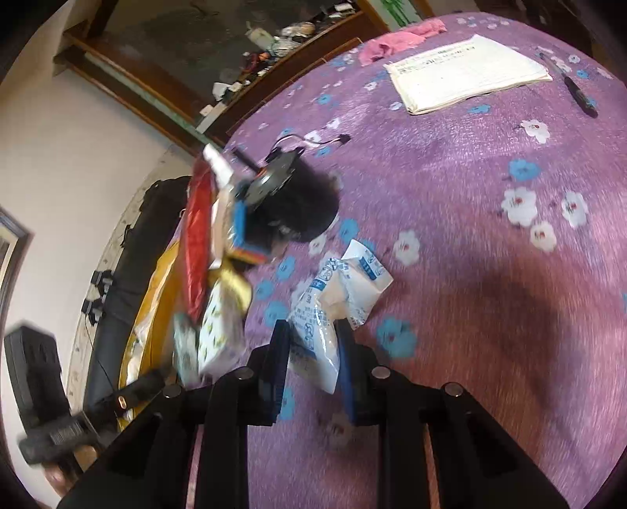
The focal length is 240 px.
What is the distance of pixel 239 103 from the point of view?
109.4 cm

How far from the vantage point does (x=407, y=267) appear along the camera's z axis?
126 millimetres

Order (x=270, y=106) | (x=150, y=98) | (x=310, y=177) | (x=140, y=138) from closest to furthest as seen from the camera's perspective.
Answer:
1. (x=310, y=177)
2. (x=270, y=106)
3. (x=150, y=98)
4. (x=140, y=138)

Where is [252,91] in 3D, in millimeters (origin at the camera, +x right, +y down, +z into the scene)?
(-318, -918, 1014)

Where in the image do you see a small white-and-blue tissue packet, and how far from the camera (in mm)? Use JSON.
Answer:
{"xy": [325, 313], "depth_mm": 106}

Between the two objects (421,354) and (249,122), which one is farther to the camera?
(249,122)

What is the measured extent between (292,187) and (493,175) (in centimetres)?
13.3

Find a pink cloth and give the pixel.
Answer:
(396, 39)

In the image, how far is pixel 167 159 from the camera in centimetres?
153.4

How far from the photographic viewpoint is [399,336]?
0.11 m

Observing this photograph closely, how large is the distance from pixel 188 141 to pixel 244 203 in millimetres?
1757

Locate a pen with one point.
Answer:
[580, 94]

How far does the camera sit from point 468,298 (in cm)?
9.5

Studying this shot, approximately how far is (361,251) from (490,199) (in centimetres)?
8.4

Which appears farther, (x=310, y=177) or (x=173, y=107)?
(x=173, y=107)

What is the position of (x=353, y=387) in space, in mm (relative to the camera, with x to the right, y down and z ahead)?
(13, 40, 69)

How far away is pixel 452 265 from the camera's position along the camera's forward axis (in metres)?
0.11

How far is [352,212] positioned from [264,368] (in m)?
0.13

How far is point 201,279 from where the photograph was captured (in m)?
0.20

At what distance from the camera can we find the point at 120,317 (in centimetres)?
94.7
